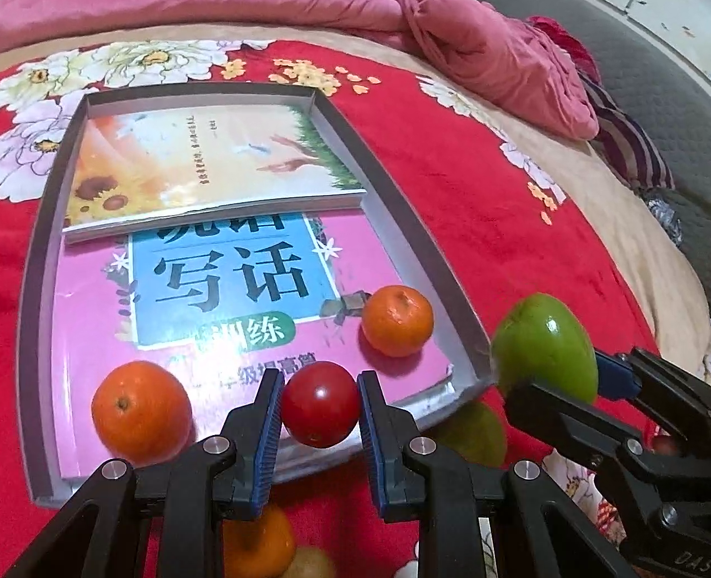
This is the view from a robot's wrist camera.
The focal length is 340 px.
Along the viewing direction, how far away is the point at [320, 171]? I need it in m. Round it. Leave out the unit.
0.24
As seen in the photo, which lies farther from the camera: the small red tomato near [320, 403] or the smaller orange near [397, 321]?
smaller orange
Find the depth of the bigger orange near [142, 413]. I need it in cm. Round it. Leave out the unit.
9
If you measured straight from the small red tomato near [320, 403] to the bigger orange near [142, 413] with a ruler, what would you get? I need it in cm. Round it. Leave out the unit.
6
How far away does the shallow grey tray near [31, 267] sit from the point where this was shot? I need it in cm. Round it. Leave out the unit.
11
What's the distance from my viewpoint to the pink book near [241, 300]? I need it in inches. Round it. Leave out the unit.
7
